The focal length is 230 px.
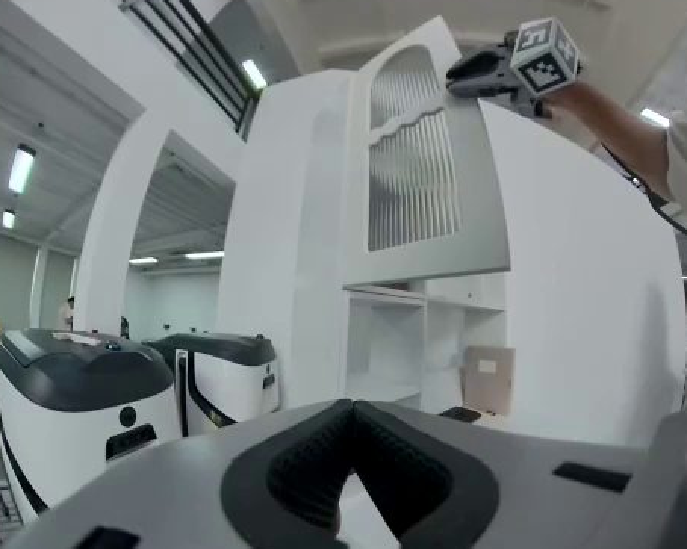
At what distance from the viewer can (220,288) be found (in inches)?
66.41

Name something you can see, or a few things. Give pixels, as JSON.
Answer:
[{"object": "door", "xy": [430, 176]}]

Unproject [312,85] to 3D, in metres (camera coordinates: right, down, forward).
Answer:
(-0.327, -1.956, 1.996)

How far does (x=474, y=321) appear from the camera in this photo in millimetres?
1122

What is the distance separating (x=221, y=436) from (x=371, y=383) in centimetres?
62.3

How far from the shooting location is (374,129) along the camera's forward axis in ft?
1.546

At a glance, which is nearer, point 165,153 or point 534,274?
point 534,274

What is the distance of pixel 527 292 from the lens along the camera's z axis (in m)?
0.987

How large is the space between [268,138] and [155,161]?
1.085 meters

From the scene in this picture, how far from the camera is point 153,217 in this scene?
2868 millimetres

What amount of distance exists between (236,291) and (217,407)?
3.001 feet

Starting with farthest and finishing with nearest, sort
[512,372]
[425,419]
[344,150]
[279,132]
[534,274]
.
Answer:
1. [279,132]
2. [534,274]
3. [512,372]
4. [344,150]
5. [425,419]

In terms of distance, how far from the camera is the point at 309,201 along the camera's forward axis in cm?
65.6

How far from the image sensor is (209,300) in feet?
16.435

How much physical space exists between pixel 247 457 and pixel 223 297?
72.57 inches

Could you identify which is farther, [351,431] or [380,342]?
[380,342]

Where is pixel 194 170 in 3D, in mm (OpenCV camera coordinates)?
(-1270, -905, 1688)

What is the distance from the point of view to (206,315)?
194.68 inches
